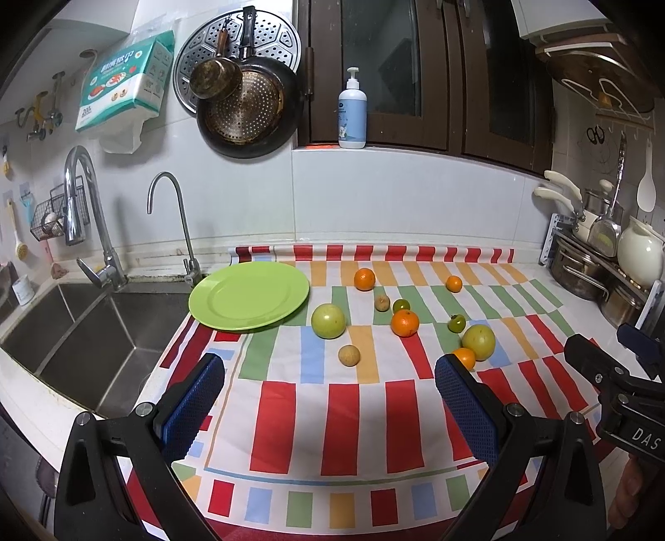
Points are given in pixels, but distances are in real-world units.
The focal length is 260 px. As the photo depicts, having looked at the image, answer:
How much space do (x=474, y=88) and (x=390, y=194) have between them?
15.46 inches

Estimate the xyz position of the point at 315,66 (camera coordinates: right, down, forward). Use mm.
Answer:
(-32, -494, 429)

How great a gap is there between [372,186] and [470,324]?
0.34 meters

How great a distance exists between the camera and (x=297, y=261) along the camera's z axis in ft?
1.89

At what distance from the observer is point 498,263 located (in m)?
0.58

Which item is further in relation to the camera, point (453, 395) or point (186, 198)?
point (186, 198)

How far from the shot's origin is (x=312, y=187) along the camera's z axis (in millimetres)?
519

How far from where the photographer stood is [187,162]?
47.3cm

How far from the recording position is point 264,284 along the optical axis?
48.4 cm

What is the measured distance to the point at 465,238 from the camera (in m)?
0.58

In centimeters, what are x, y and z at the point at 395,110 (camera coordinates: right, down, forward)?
(15.7, -40.9, 49.1)

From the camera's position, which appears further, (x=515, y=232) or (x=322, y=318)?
(x=515, y=232)

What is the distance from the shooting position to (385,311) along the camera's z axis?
1.370 feet

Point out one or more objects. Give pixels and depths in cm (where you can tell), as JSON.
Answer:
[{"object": "cloth", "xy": [353, 425], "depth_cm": 24.2}, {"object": "sink", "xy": [83, 333]}, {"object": "green plate", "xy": [249, 296], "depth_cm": 44.8}]

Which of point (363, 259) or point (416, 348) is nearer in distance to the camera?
point (416, 348)

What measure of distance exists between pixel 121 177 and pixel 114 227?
6.26 inches

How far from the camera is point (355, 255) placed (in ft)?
1.89

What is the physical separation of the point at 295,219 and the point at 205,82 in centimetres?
35.7
